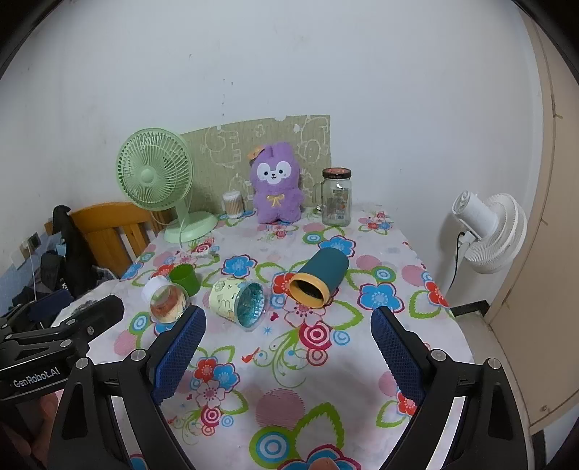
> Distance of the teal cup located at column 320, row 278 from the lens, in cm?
about 32.7 cm
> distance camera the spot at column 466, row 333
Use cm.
about 89.9 cm
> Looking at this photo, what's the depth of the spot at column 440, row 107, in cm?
about 48.1 cm
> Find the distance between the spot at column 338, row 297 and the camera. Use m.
about 0.361 m
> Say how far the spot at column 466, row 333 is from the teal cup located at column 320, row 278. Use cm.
about 121.9 cm
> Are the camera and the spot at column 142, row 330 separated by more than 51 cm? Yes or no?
no
